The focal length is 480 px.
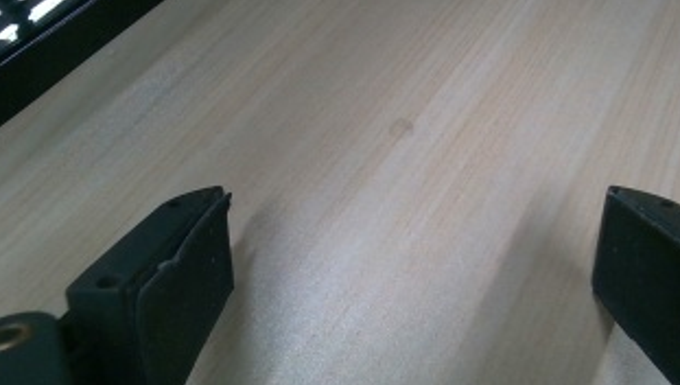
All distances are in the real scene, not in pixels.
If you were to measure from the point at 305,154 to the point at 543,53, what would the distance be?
2.92 inches

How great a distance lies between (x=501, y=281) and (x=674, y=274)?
0.124 ft

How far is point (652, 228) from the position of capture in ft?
0.24

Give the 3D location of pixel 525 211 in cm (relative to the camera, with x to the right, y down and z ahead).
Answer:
(4.4, 0.4, 11.0)

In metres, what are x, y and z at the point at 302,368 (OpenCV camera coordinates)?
(-0.007, 0.035, 0.096)

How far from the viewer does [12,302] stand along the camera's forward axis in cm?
10.5

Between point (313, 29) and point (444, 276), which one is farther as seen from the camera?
point (313, 29)

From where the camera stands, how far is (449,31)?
13.6cm

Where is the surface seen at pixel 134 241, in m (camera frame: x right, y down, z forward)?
(-0.030, 0.007, 0.072)

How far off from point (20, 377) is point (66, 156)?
8.1 centimetres

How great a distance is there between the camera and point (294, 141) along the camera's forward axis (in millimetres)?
121

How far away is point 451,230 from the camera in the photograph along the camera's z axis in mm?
108

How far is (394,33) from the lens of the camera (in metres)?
0.14

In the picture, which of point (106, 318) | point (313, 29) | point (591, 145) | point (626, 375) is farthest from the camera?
point (313, 29)

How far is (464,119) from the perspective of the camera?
12.2cm

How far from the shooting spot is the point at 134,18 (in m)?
0.14

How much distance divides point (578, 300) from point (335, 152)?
65 mm

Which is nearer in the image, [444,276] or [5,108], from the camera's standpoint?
[444,276]

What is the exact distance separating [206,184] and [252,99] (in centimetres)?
2.7

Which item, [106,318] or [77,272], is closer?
[106,318]

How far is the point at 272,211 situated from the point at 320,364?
0.118ft

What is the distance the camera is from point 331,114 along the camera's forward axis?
124 mm

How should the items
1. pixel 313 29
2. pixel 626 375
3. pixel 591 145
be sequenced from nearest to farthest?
pixel 626 375, pixel 591 145, pixel 313 29
